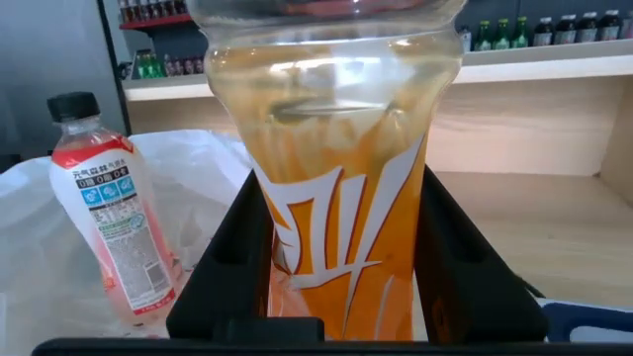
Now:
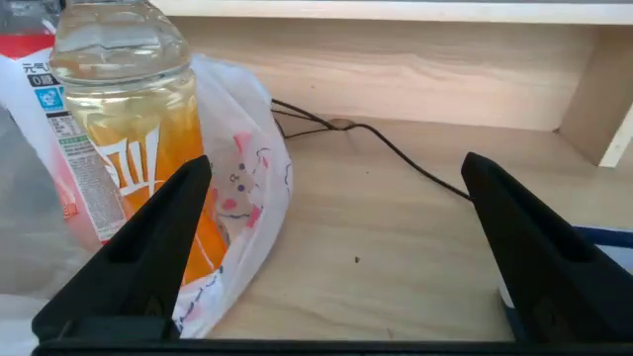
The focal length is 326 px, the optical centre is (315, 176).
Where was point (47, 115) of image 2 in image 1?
[90, 209]
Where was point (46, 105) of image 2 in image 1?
[89, 201]
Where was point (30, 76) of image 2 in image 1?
[77, 181]
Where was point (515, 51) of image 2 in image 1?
[535, 100]
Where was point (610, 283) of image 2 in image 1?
on the gripper
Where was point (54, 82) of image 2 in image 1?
[96, 183]
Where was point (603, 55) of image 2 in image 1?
[630, 99]
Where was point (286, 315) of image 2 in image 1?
out of view
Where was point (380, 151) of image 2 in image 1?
hidden
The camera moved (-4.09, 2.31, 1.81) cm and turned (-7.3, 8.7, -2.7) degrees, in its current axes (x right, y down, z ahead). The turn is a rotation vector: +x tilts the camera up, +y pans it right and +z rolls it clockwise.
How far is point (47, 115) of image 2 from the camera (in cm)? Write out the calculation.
In image 1: (90, 209)
Lens distortion: small
Without the rotation = (90, 209) rotated by (7.3, -8.7, 2.7) degrees = (8, 156)
Disparity in y = 156 - 115 = 41 px
Pixels from centre = 156 - 176 = -20 px
Depth = (focal length × move down - pixels from centre × move ahead) / disparity = (326 × 2.31 - (-20) × 1.81) / 41 = (753.06 - (-36.2)) / 41 = 789.26 / 41 = 19.3 cm
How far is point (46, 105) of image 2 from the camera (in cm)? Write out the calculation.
In image 1: (89, 201)
Lens distortion: small
Without the rotation = (89, 201) rotated by (7.3, -8.7, 2.7) degrees = (6, 147)
Disparity in y = 147 - 105 = 42 px
Pixels from centre = 147 - 176 = -29 px
Depth = (focal length × move down - pixels from centre × move ahead) / disparity = (326 × 2.31 - (-29) × 1.81) / 42 = (753.06 - (-52.49)) / 42 = 805.55 / 42 = 19.2 cm
